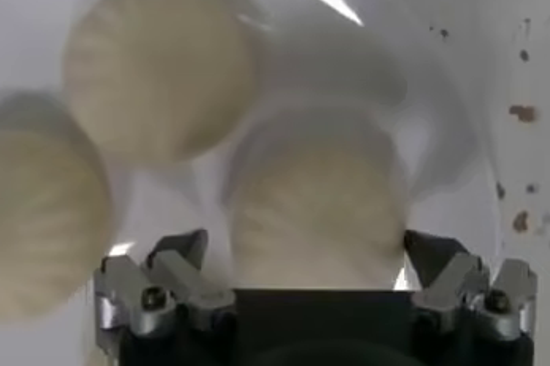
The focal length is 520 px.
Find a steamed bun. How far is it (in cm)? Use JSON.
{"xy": [8, 205], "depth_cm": 20.9}
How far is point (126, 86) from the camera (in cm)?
21.7
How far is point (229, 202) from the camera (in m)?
0.259
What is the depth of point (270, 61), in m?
0.234
